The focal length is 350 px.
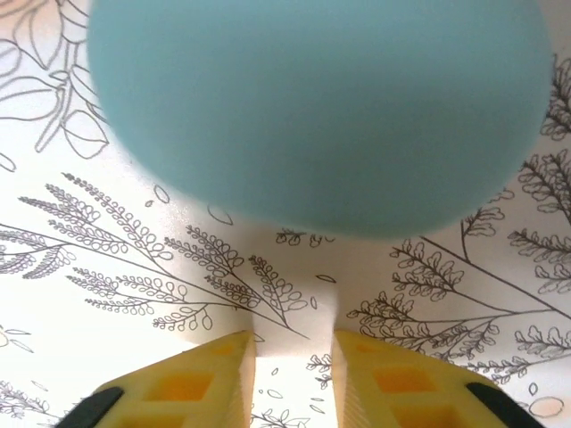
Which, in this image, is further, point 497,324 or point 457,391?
point 497,324

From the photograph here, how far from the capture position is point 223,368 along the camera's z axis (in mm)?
70

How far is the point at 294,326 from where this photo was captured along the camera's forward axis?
0.297 ft

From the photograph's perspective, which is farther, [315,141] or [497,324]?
[497,324]

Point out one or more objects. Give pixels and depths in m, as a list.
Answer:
- case (320, 107): 0.063 m

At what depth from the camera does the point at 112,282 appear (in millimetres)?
88

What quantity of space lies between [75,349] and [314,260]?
0.248ft

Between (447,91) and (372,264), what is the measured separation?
0.130 ft

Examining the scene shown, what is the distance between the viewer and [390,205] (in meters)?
0.07

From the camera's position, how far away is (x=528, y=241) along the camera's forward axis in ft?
0.25

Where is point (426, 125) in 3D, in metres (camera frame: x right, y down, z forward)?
(0.025, -0.016, 0.063)

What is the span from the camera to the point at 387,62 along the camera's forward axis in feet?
0.19

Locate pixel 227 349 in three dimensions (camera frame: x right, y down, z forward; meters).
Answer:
(-0.014, 0.031, 0.079)

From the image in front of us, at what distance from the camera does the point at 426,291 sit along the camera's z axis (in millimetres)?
83

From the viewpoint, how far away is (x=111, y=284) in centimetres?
8.8

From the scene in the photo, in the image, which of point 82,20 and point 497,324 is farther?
point 497,324

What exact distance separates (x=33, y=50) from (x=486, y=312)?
0.370 feet
